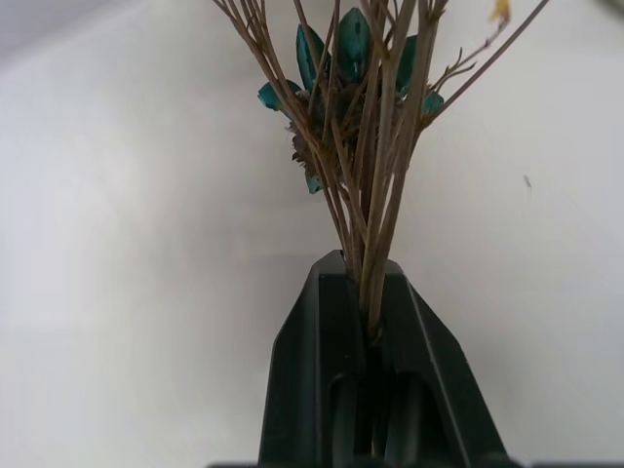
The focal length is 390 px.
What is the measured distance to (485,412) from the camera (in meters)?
0.061

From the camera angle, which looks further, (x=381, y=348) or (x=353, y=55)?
(x=353, y=55)

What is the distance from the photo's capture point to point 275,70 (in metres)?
0.100

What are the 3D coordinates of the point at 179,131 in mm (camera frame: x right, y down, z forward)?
(-48, -38, 138)

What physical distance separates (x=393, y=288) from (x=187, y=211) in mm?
88

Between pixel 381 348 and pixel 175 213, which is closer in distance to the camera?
pixel 381 348

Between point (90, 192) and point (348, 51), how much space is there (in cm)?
10.9

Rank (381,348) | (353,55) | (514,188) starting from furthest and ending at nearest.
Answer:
(514,188), (353,55), (381,348)

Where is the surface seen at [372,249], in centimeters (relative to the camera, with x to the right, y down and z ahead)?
(1.1, 0.2, 7.1)

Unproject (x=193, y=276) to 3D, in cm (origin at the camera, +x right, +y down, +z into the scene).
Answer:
(-4.1, 1.4, 13.1)

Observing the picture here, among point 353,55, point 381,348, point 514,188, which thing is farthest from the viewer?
point 514,188

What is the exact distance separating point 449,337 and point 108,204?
12.7 centimetres

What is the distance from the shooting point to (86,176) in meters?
0.143

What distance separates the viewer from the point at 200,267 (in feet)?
0.429

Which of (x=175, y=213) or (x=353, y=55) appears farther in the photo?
(x=175, y=213)

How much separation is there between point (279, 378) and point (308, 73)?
0.242 ft

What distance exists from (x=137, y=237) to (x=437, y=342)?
11.3 centimetres

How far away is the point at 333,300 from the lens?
6.9 cm

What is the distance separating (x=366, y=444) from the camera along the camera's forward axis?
66 mm

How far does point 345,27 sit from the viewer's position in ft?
0.292

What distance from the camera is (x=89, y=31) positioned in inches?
5.84

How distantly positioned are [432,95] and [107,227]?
4.66 inches

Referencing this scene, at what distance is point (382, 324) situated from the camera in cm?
6.7
